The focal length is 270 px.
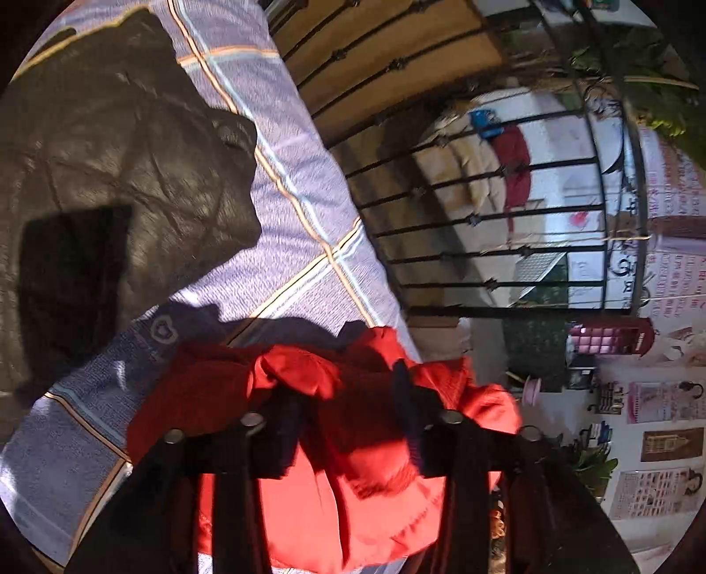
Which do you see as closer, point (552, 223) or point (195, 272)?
point (195, 272)

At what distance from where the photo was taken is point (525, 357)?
266.2cm

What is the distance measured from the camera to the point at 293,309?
282 mm

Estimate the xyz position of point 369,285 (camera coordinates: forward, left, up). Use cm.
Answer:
(37.8, -2.6, 1.6)

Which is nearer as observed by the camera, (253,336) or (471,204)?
(253,336)

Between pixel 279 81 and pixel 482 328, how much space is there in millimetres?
2284

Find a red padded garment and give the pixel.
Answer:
(308, 508)

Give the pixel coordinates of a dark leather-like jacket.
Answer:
[110, 155]

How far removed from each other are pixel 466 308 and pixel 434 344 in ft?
1.22

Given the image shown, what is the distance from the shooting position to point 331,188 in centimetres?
34.2

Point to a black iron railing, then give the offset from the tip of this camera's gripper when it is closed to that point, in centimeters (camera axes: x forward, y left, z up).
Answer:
[485, 198], offset (97.0, -62.9, 49.4)

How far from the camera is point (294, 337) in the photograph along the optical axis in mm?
281

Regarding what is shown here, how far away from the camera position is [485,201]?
1106mm

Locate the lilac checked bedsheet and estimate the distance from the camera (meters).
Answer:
(287,176), 0.294 meters

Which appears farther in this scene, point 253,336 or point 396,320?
point 396,320

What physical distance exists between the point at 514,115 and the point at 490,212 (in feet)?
2.10

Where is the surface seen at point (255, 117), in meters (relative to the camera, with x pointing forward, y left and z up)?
(0.260, 0.114, 0.215)

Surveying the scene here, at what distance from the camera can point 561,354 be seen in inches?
92.72

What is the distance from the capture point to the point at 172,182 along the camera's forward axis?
0.447 ft

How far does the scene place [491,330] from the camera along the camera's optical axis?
2.32 meters

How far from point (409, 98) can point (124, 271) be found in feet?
2.45
